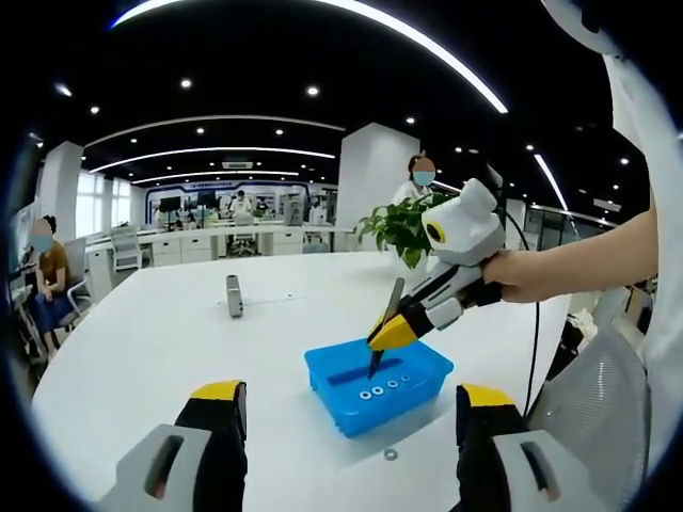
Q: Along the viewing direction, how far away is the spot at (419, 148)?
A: 3.033m
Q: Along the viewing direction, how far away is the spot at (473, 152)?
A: 3.263m
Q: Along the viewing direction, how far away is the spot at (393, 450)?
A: 0.185m
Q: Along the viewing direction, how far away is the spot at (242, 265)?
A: 0.884m
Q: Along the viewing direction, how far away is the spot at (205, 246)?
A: 2.127m
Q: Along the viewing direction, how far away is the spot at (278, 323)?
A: 0.449m
